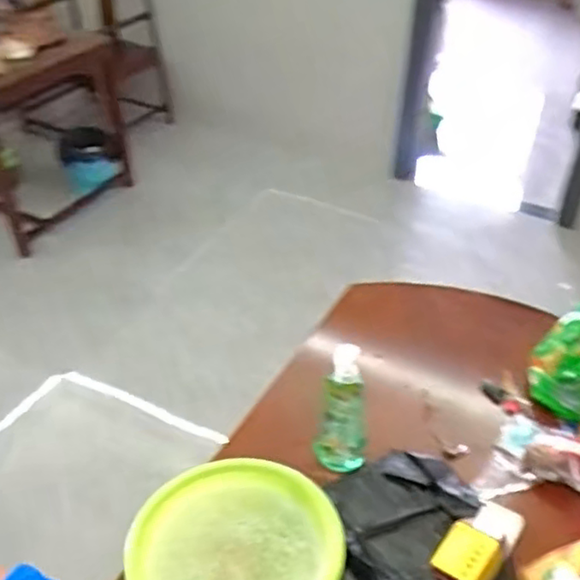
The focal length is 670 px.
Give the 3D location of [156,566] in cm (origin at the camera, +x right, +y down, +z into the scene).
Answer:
(-21.3, 44.5, 106.2)

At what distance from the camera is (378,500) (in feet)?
3.970

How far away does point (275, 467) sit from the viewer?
115.2cm

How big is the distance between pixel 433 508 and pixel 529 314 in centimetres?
66.9

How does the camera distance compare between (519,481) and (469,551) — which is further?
(519,481)

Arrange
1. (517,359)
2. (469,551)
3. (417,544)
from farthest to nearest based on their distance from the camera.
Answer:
(517,359) > (417,544) > (469,551)

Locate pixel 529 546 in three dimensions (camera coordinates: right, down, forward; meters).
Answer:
(0.434, 0.466, 1.159)

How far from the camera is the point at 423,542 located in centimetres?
113.2

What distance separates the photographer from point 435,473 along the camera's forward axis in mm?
1220

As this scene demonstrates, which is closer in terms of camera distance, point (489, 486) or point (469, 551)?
point (469, 551)

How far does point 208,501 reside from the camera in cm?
111.5

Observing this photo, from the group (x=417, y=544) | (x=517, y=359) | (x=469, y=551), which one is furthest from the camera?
(x=517, y=359)

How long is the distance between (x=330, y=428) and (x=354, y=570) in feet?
0.845

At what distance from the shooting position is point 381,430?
55.77 inches

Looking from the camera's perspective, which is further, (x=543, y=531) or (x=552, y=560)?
(x=543, y=531)

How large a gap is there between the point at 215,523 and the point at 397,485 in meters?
0.346

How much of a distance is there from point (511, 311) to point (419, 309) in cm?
22.7

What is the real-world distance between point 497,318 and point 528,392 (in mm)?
321

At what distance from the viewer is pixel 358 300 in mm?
1711

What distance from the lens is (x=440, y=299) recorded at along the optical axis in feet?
5.551

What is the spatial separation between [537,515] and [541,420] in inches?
8.88

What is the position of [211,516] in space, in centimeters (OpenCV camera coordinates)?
(-13.0, 37.9, 110.7)

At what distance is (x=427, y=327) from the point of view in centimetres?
171.3
